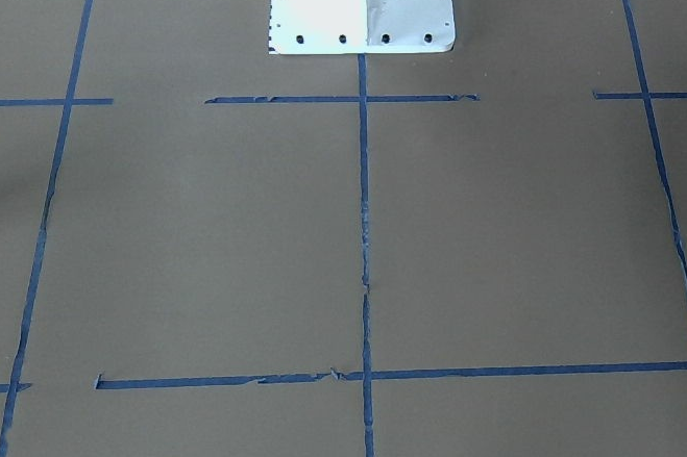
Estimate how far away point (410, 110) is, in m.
0.996
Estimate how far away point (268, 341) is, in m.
0.845
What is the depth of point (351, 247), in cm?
89.9
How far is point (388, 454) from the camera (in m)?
0.798
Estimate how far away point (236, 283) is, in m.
0.877
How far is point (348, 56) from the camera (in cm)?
102.4
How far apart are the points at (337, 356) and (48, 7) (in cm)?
68.4
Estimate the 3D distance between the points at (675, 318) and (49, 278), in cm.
76.0
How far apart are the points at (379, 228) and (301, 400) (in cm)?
24.0
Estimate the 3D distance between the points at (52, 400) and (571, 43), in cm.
84.0
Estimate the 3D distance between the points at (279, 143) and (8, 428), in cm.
47.0
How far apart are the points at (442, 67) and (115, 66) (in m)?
0.457
